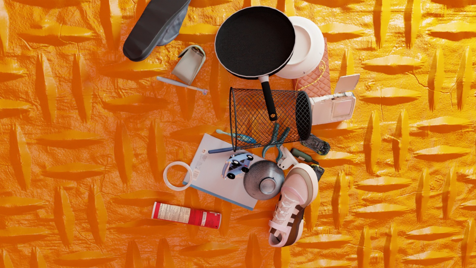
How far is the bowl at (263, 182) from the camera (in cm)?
108.0
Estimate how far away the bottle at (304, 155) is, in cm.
110.1
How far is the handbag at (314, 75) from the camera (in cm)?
102.5
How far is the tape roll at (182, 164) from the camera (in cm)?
106.8
